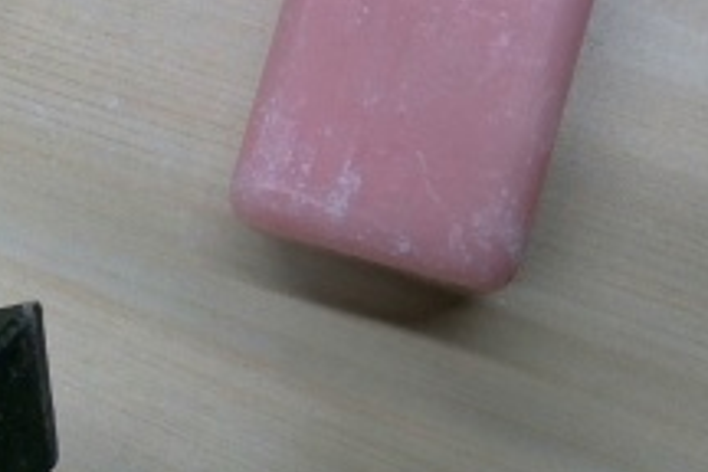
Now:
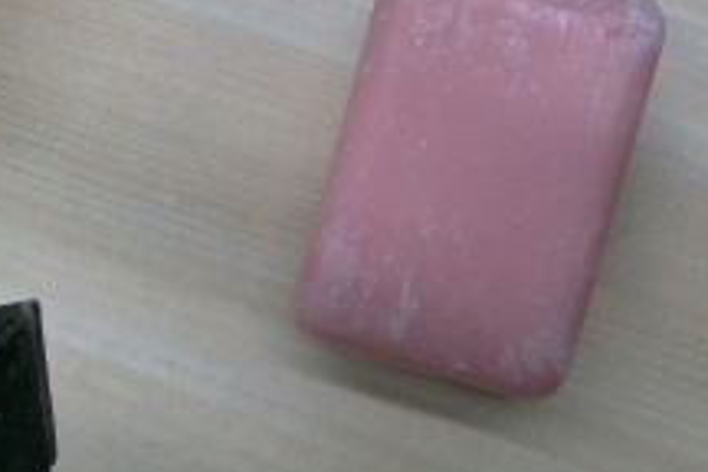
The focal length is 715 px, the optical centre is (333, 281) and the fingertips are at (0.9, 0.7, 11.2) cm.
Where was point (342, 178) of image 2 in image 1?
[281, 50]
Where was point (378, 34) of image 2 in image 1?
out of view
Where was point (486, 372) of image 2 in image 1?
[433, 252]
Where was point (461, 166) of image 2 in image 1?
[405, 33]
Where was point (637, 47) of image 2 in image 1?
out of view
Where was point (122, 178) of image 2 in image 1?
[65, 82]
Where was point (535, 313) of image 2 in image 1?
[484, 186]
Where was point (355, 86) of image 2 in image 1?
out of view
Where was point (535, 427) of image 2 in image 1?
[495, 336]
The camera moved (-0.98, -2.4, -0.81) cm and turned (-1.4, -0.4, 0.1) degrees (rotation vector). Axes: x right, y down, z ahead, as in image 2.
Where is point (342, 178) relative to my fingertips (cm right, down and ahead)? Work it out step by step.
Match in image 1: (281, 50)
Lens distortion: small
With the camera's turn undone = (281, 50) rotated by (1.4, 0.4, -0.1) degrees = (285, 31)
Parallax in y = 31 - 178 = -147 px
Pixels from centre = 31 - 281 = -250 px
Depth = (focal length * move down - pixels from centre * move ahead) / parallax = (715 * (-2.4) - (-250) * (-0.81)) / (-147) = (-1716 - 202.5) / (-147) = -1918.5 / (-147) = 13.1 cm
Right of the camera = (x - centre x) * depth / focal length = (342 - 333) * 13.1 / 715 = 0.2 cm
Down from the camera = (y - centre y) * depth / focal length = (178 - 281) * 13.1 / 715 = -1.9 cm
Offset = (right, down, depth) - fingertips = (0.2, -1.9, 13.1) - (0.9, 0.7, 11.2) = (-0.7, -2.6, 1.9) cm
Between the fingers? no
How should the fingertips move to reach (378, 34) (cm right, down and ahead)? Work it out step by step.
Match in image 1: out of view, so can't triangulate
Depth by eye: about 12.9 cm
Right of the camera = (x - centre x) * depth / focal length = (378 - 333) * 12.9 / 715 = 0.8 cm
Down from the camera = (y - centre y) * depth / focal length = (34 - 281) * 12.9 / 715 = -4.5 cm
Offset = (right, down, depth) - fingertips = (0.8, -4.5, 12.9) - (0.9, 0.7, 11.2) = (-0.1, -5.2, 1.7) cm
Between the fingers? no
